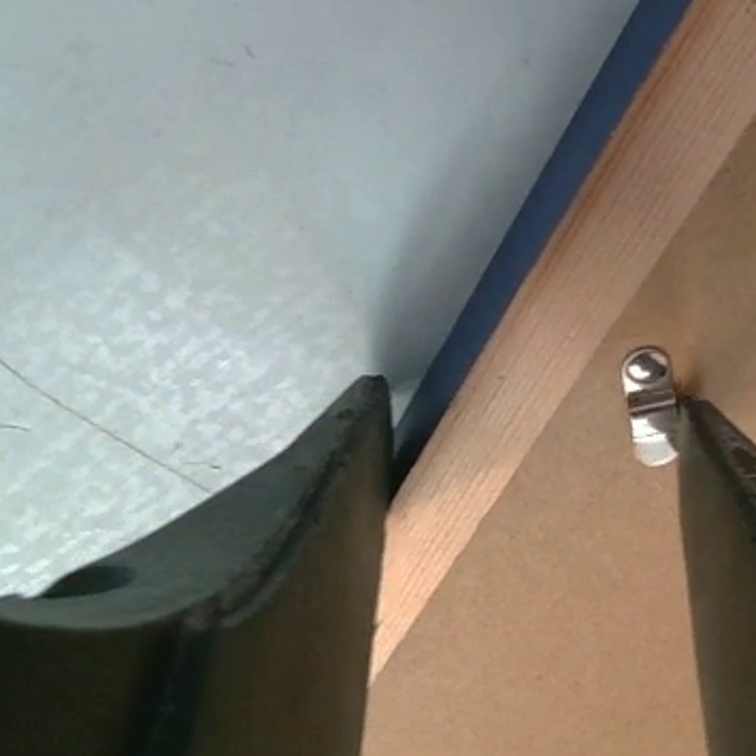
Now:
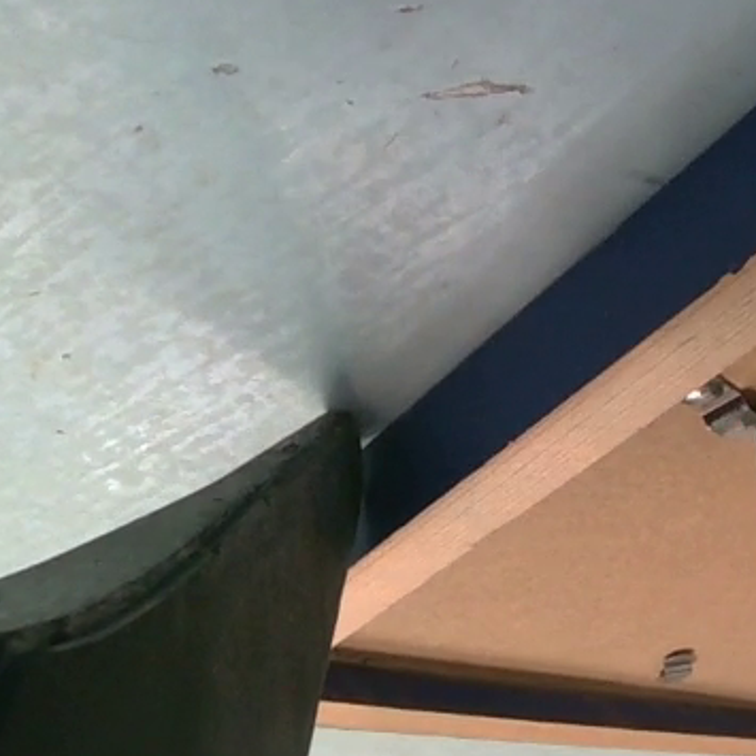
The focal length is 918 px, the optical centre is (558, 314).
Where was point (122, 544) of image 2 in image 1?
on the gripper
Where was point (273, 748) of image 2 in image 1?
on the gripper
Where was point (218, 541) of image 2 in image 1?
on the gripper
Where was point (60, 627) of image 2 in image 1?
on the gripper
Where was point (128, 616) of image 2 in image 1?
on the gripper
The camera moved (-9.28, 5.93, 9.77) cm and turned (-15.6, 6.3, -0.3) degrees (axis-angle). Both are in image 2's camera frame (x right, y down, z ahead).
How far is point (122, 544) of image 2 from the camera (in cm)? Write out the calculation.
In image 1: it moves with the camera, so can't triangulate
Depth by eye ≈ 8.6 cm
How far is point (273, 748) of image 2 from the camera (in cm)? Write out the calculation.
In image 1: it moves with the camera, so can't triangulate
Depth by eye ≈ 11.0 cm
